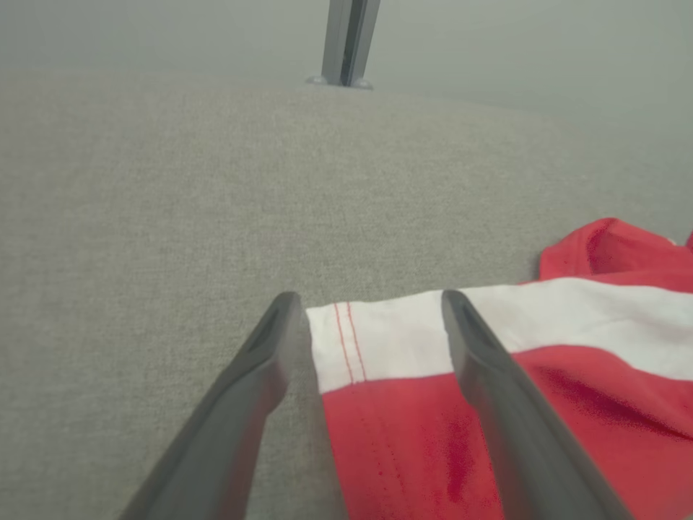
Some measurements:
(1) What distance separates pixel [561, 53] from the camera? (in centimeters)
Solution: 56.6 cm
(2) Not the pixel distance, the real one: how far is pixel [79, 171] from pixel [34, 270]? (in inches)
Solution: 2.4 in
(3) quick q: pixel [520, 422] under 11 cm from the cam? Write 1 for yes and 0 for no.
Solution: 1
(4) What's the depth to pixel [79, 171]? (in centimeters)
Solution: 18.3 cm
